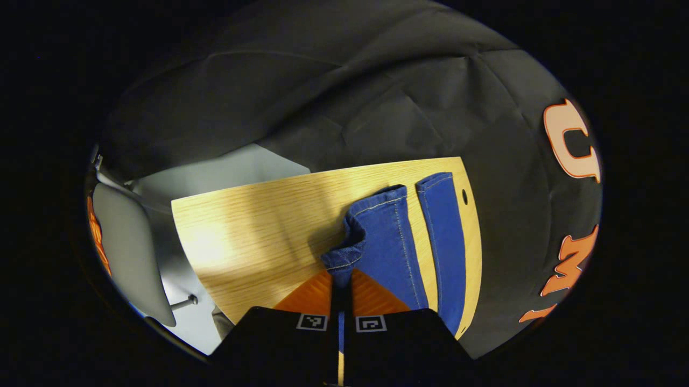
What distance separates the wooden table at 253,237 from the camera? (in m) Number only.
0.129
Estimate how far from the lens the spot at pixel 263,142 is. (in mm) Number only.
914
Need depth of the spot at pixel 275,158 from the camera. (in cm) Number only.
100.2
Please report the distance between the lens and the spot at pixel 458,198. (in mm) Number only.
429
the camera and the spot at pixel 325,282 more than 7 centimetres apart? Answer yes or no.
yes
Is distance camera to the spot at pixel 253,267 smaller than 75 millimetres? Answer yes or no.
no
